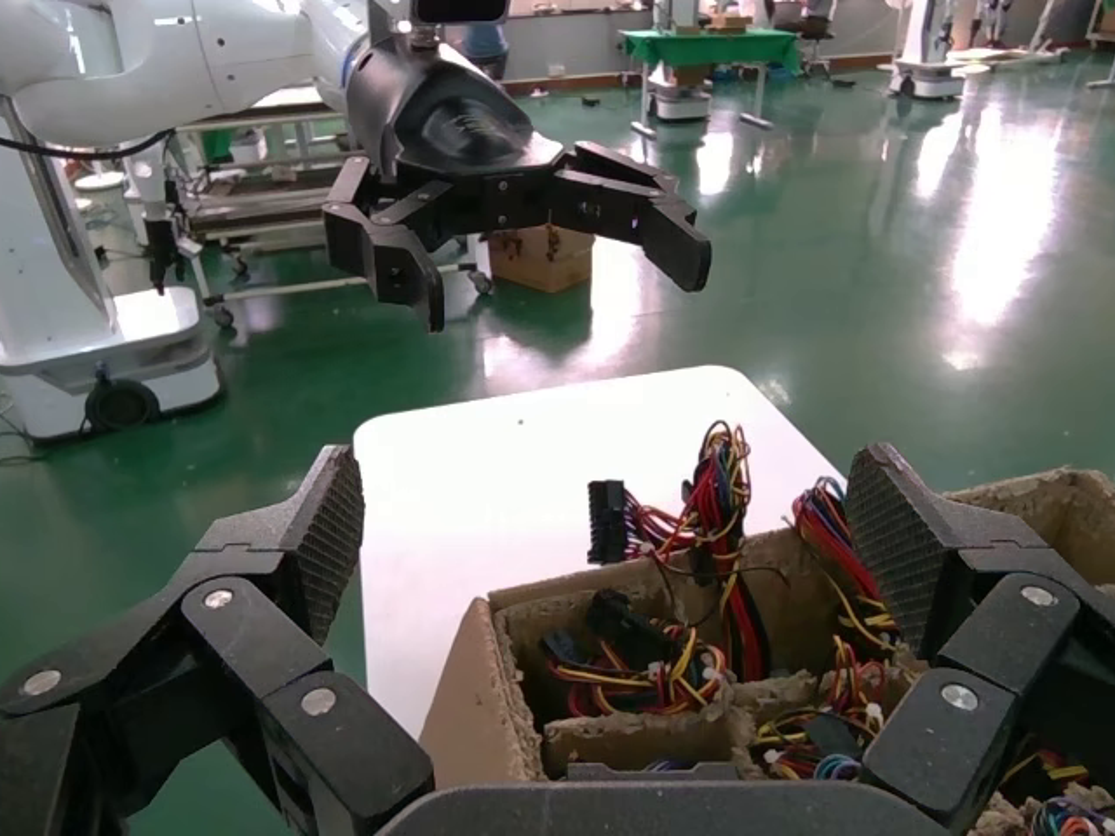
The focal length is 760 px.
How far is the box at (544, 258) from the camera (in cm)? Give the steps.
True size ≈ 43.3 cm
Edge pixels: (490, 258), (591, 258)
Apparent size = 591 − 490 = 101 px
Distance from the camera = focal length × true size ÷ apparent size = 760 × 43.3 ÷ 101 = 325.8 cm
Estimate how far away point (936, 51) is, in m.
5.99
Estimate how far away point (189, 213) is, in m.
2.87
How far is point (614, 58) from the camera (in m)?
7.11
